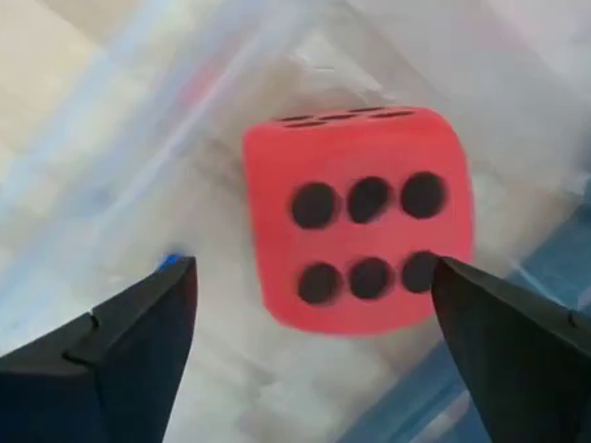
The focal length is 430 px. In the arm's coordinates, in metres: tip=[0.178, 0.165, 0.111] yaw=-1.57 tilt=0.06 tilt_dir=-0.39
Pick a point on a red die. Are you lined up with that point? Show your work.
Red die: pixel (358, 177)
Spot straight below the gripper: (307, 216)
Error right in the image ≈ 0.018 m
Error up in the image ≈ 0.013 m
Image right, in the arm's axes = (cos(yaw), sin(yaw)) = (cos(-1.57), sin(-1.57)) = (0.001, -1.000)
Image up, in the arm's axes = (-sin(yaw), cos(yaw)) = (1.000, 0.001)
Move = error right × image right + error up × image up = 0.018 × (0.001, -1.000) + 0.013 × (1.000, 0.001) = (0.013, -0.018) m
Goal = tip + move = (0.178, 0.165) + (0.013, -0.018) = (0.191, 0.147) m
Distance to move = √(0.013² + (-0.018)²) = 0.022 m
Lined up (within 0.02 m)? 0.022 ≥ 0.02, so no
